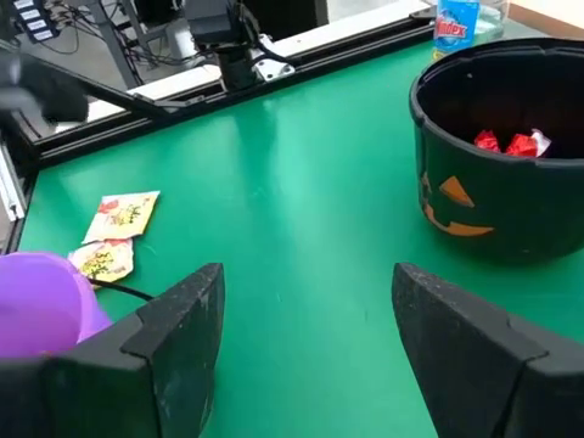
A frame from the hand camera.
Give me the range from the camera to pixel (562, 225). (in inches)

11.4 in

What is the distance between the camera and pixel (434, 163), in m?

0.309 m

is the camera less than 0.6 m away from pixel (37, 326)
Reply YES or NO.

YES

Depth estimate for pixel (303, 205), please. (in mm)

451 mm

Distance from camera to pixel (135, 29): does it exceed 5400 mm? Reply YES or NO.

NO

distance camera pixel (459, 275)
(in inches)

14.1 in

